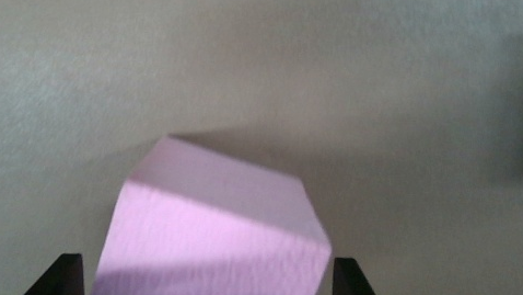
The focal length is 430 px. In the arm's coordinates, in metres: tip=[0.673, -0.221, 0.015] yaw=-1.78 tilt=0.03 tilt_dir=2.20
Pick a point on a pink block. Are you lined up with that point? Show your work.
Pink block: pixel (211, 271)
Going straight down, the gripper lands at: (208, 278)
Error right in the picture ≈ 0.005 m
Error up in the picture ≈ 0.025 m
Picture right, in the arm's axes = (cos(yaw), sin(yaw)) = (cos(-1.78), sin(-1.78)) = (-0.208, -0.978)
Picture up, in the arm's axes = (-sin(yaw), cos(yaw)) = (0.978, -0.208)
Move = error right · picture right + error up · picture up = 0.005 · (-0.208, -0.978) + 0.025 · (0.978, -0.208) = (0.023, -0.010) m
Goal = tip + move = (0.673, -0.221) + (0.023, -0.010) = (0.696, -0.231) m
Length of the move = √(0.023² + (-0.010)²) = 0.025 m
Lined up (within 0.02 m)? 0.025 ≥ 0.02, so no
